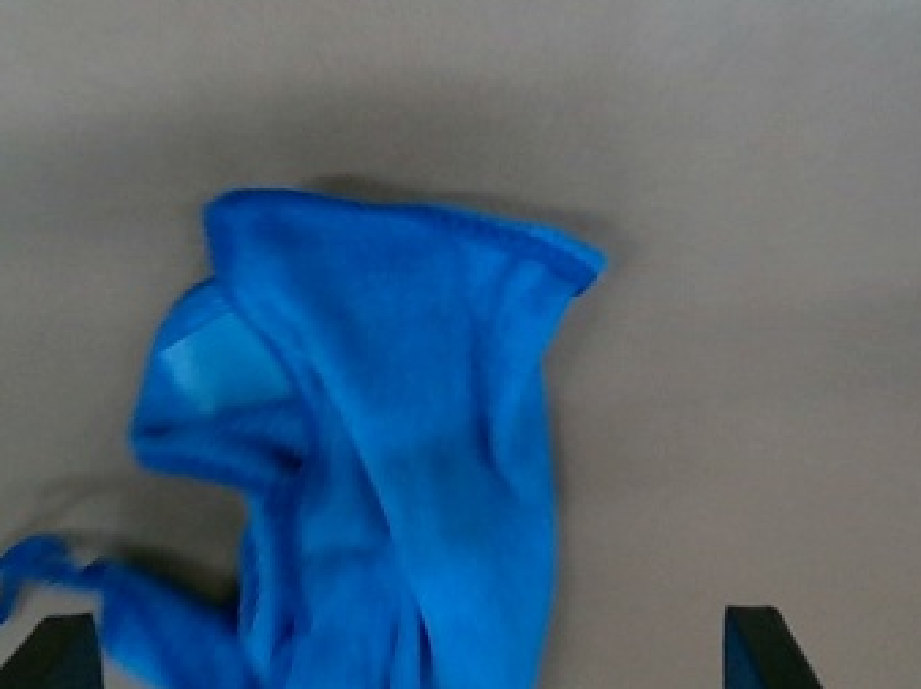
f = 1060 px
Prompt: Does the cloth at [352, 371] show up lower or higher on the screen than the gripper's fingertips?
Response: In the shot, the cloth at [352, 371] appears higher than the gripper's fingertips.

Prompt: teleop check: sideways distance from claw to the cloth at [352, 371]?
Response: About 2.0 centimeters left.

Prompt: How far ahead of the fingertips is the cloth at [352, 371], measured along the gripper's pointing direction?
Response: 9.5 centimeters in the pointing direction.

